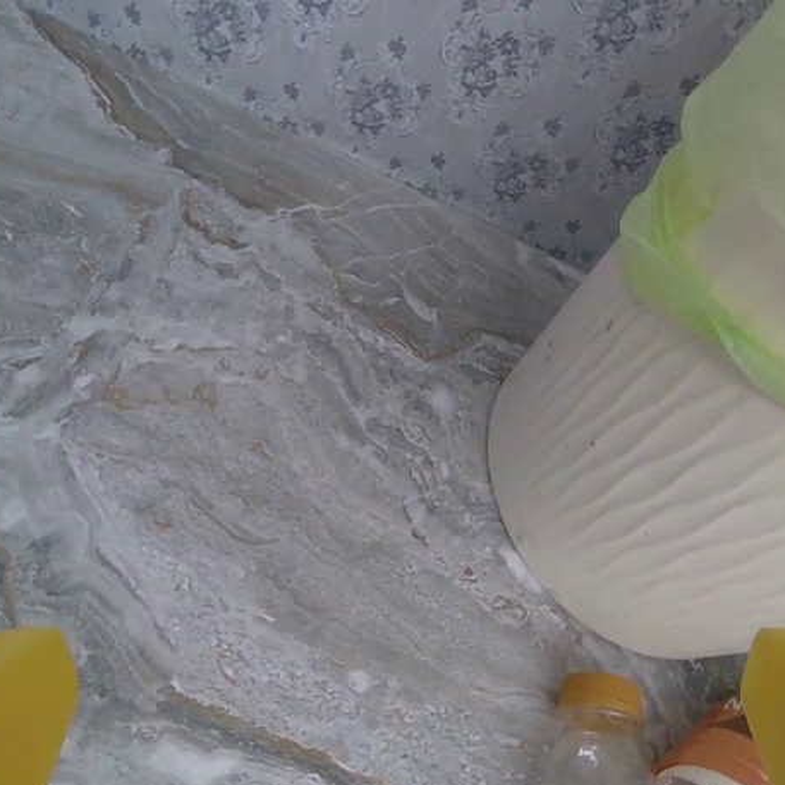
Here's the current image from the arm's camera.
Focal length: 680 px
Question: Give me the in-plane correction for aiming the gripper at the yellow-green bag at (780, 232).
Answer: right by 106 mm, then up by 36 mm

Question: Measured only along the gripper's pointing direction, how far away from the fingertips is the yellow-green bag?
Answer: 126 mm

